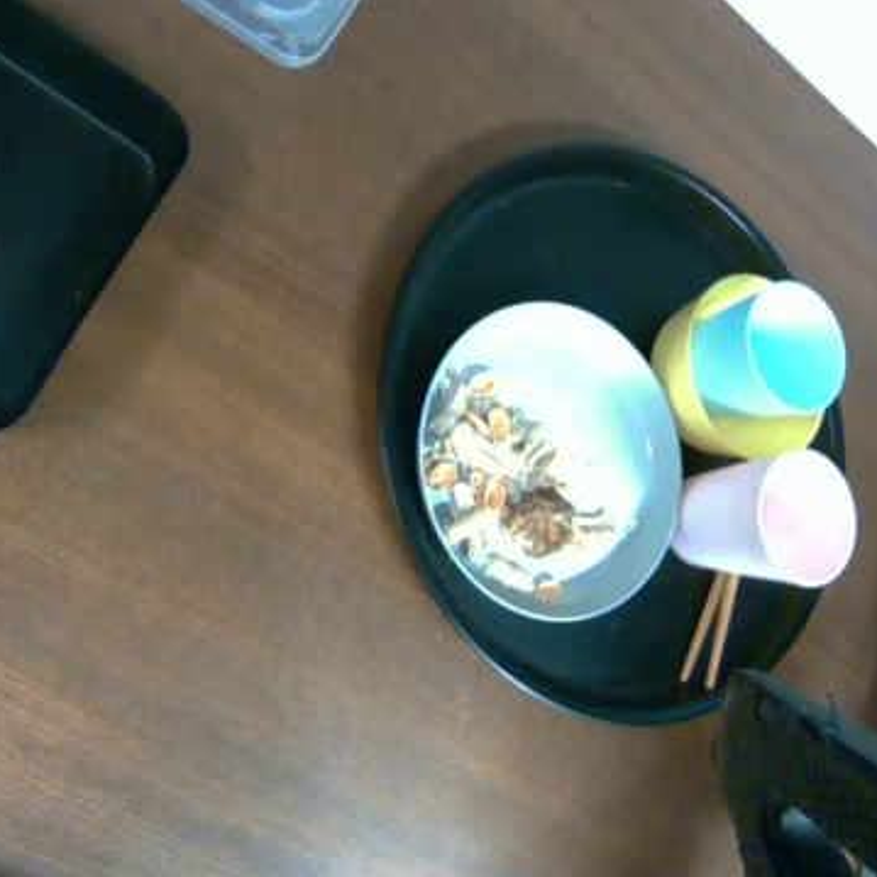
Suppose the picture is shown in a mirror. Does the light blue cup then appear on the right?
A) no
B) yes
A) no
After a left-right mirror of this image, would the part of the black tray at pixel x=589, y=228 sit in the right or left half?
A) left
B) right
A) left
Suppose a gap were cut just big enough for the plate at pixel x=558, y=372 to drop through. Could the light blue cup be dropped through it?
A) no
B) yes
B) yes
